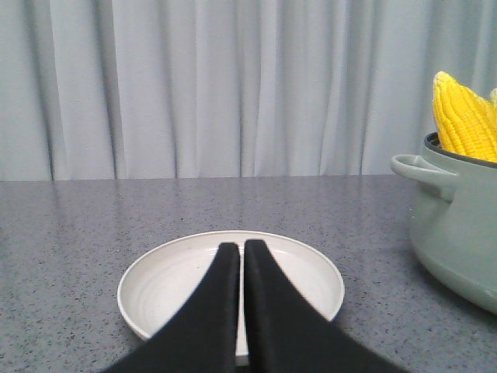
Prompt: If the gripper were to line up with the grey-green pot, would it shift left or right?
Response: Right

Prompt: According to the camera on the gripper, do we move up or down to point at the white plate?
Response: Down

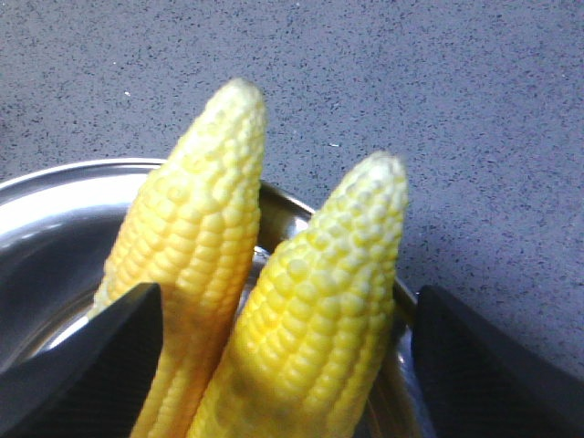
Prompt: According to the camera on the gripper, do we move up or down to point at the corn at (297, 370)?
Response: Down

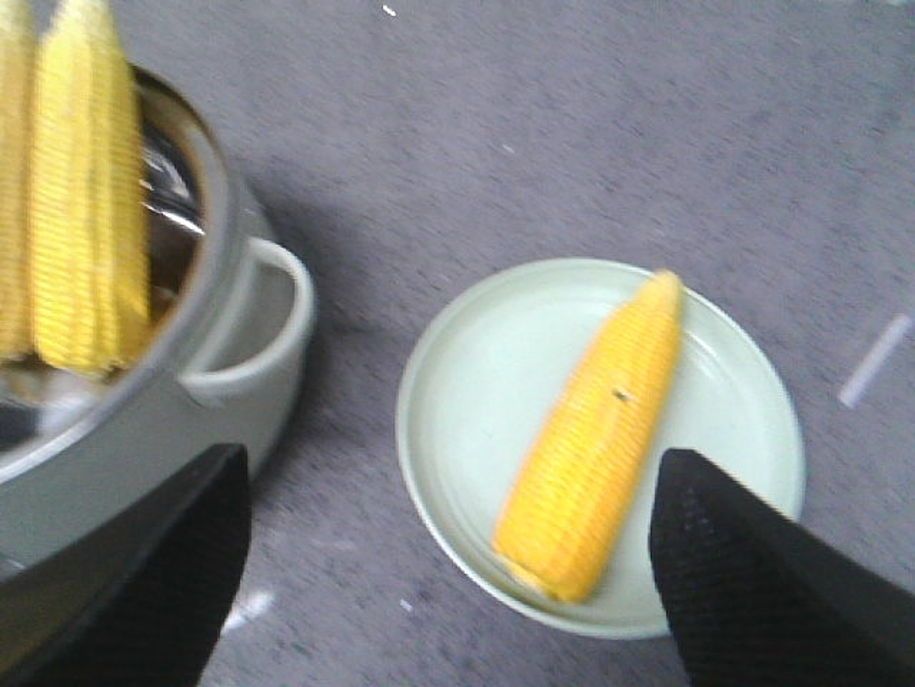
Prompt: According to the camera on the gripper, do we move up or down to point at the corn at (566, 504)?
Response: Down

